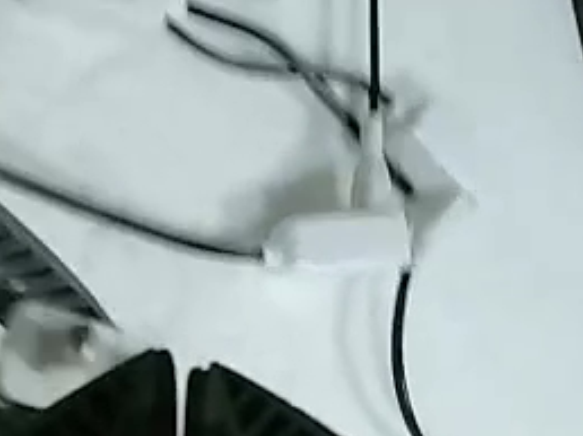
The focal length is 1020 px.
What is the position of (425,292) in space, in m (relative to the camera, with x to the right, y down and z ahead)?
(0.058, 0.032, 0.439)

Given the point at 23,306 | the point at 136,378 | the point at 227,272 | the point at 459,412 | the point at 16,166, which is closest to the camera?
the point at 136,378

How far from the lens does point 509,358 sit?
18.22 inches

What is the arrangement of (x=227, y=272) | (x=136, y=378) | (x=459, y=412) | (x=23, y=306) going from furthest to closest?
(x=459, y=412), (x=227, y=272), (x=23, y=306), (x=136, y=378)

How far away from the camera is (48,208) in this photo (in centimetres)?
34.7

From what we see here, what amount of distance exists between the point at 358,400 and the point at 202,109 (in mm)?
133

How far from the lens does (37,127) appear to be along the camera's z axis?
0.346m

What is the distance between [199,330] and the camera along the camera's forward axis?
37.4 cm

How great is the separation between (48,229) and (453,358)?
7.49 inches

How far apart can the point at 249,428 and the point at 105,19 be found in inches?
10.89

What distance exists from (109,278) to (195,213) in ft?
0.140

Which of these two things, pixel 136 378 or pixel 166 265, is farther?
pixel 166 265

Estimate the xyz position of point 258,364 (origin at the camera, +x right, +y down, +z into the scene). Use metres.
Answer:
(-0.013, 0.056, 0.388)

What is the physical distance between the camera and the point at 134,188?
0.365 m

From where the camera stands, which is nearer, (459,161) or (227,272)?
(227,272)

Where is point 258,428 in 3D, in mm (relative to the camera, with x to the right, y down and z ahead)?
(-4, 23, 113)

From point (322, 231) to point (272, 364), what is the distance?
0.057 metres

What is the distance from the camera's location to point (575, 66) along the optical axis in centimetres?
50.5

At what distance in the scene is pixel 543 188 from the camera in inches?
19.10

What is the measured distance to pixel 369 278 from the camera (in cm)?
42.2

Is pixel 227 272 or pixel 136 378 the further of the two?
pixel 227 272

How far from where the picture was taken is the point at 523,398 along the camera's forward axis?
46.5cm

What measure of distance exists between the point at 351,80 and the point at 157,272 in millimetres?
120
